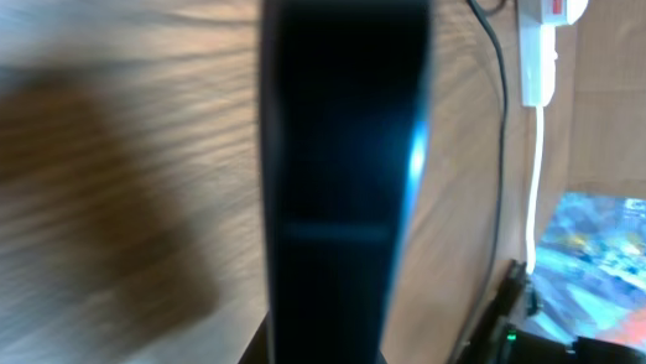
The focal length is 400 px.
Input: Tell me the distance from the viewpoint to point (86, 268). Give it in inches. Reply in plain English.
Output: The camera is separated from point (86, 268) by 5.0 inches.
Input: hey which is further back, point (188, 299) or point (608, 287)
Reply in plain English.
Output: Ranking point (188, 299) and point (608, 287) by depth, the farther comes out as point (608, 287).
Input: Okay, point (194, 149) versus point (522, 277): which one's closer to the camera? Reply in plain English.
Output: Looking at point (194, 149) and point (522, 277), the camera sits closer to point (194, 149).
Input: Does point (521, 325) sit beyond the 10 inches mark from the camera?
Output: Yes
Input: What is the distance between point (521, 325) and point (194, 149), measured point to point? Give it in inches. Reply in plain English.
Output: As the crow flies, point (521, 325) to point (194, 149) is 20.5 inches.
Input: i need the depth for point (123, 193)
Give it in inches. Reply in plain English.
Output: Point (123, 193) sits 5.3 inches from the camera.
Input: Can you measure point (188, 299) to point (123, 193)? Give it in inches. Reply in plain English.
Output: The vector from point (188, 299) to point (123, 193) has a length of 2.1 inches.
